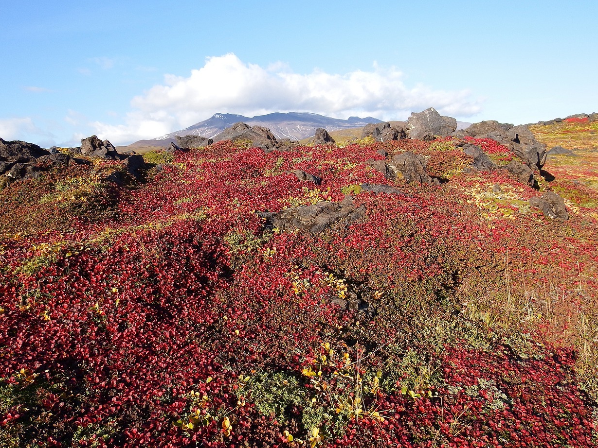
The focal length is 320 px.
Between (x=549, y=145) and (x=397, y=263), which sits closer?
(x=397, y=263)

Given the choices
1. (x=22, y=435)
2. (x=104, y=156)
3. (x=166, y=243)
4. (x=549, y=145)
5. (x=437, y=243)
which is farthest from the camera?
(x=549, y=145)

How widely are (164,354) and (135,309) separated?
2.35 m

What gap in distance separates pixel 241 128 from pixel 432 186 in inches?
1341

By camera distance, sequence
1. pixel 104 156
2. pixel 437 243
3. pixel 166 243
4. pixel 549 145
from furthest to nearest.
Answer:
pixel 549 145 → pixel 104 156 → pixel 437 243 → pixel 166 243

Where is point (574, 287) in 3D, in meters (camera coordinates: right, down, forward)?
(12.37, 2.87, 14.11)

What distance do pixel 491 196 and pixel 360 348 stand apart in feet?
63.2

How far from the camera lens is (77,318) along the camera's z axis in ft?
33.4

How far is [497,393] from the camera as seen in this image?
852 centimetres

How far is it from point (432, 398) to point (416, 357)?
152 centimetres

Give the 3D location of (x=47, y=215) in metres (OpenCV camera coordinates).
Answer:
(-15.86, -0.51, 20.32)

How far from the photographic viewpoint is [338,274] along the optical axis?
47.4ft

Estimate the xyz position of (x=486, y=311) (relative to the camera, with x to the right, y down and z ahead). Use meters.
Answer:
(7.59, 3.54, 12.78)

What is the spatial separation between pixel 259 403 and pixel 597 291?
49.6 feet

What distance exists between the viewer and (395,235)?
1757 cm

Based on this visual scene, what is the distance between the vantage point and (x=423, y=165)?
1066 inches

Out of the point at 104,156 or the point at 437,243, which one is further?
the point at 104,156

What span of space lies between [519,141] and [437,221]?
30.0m

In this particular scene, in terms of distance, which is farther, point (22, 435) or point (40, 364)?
point (40, 364)

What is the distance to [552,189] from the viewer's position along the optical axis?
2879 cm

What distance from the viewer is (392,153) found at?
114 feet

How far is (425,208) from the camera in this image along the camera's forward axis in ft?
70.8

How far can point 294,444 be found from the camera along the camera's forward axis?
23.0 ft
